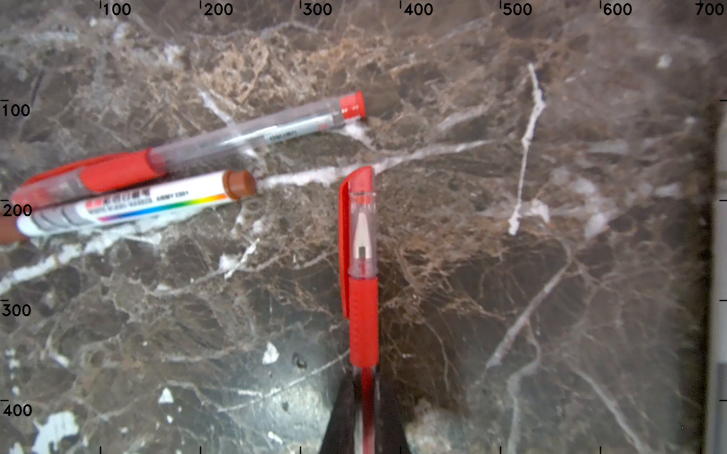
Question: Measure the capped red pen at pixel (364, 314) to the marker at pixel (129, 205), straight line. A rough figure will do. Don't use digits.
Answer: Four inches

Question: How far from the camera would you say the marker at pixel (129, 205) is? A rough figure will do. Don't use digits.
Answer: Four inches

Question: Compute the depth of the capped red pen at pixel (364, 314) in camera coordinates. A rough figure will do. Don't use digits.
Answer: Four inches

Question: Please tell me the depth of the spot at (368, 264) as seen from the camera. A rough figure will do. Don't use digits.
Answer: Four inches

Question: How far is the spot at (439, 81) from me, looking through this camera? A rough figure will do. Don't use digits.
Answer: Four inches

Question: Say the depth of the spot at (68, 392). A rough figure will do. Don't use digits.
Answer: Five inches

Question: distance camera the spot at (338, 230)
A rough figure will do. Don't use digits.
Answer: Four inches

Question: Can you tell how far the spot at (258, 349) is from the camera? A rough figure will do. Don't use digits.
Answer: Four inches

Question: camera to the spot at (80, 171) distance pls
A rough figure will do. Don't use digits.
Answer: Four inches

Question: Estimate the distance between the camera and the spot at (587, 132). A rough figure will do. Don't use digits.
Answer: Three inches

